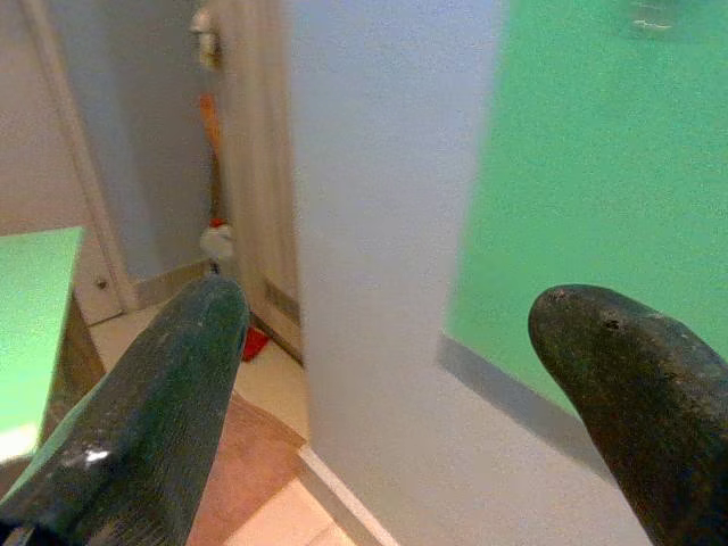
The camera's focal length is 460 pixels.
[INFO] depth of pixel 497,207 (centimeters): 37.6
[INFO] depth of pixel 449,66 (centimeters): 34.2
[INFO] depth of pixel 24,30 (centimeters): 90.8
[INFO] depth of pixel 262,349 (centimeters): 111.0
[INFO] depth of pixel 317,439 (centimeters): 78.9
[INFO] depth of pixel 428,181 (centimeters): 39.5
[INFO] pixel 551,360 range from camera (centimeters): 9.4
